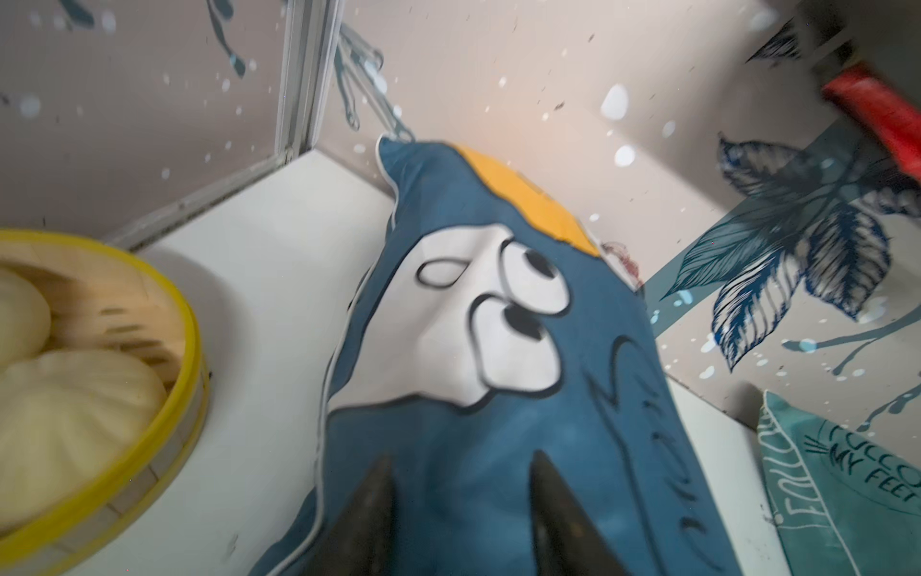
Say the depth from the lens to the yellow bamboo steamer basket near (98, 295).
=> roughly 21.1 cm
